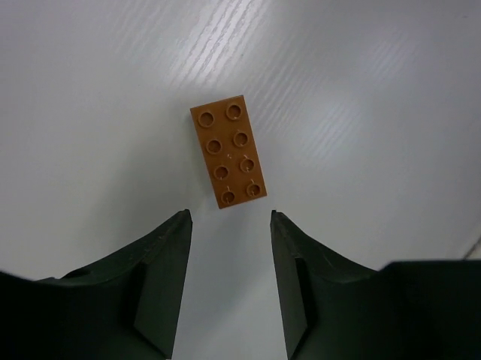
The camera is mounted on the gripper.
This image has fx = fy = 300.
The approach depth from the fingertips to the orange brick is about 40 millimeters.
